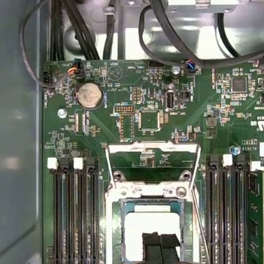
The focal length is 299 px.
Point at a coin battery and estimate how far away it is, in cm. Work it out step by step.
Position in the image: (90, 94)
Opposite edges: (90, 82), (90, 109)
Size in the image = 109 − 82 = 27 px
Physical size ≈ 2.2 cm
Distance from the camera = focal length × physical size / size in the image = 299 × 2.2 / 27 = 24.4 cm
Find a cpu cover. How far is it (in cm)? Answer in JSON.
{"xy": [153, 146], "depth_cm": 24.3}
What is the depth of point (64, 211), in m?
0.245
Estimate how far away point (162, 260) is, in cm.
12.4
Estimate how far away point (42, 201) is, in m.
0.247
